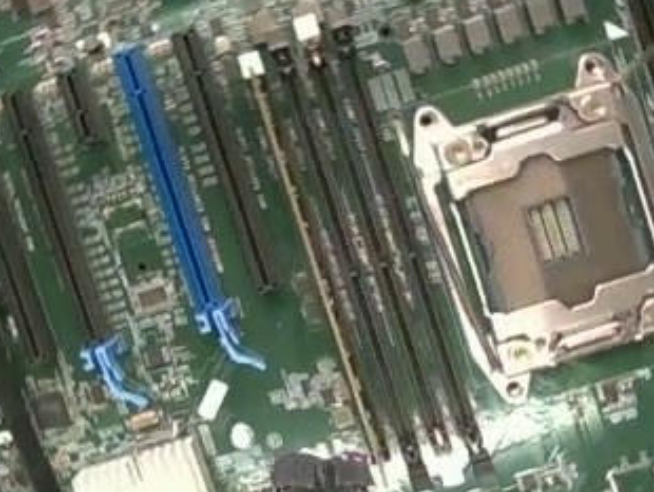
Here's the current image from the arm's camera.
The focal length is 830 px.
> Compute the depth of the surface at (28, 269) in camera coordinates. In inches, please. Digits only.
11.1
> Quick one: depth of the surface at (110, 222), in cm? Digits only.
28.3
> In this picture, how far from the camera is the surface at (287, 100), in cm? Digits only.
27.4
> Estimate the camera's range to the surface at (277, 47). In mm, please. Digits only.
257
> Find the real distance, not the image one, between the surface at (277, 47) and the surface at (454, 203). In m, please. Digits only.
0.077
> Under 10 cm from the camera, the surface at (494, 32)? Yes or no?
no
